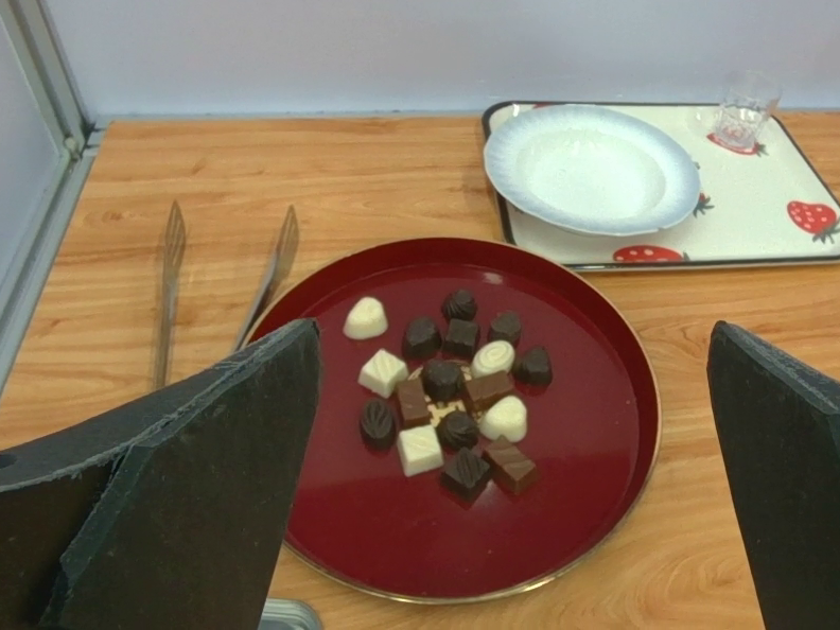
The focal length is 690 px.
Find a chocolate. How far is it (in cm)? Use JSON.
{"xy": [514, 469], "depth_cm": 45.4}
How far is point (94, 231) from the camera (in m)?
0.59
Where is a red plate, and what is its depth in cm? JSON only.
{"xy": [387, 532], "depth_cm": 43.0}
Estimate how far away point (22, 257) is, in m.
0.60
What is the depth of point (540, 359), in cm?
52.1
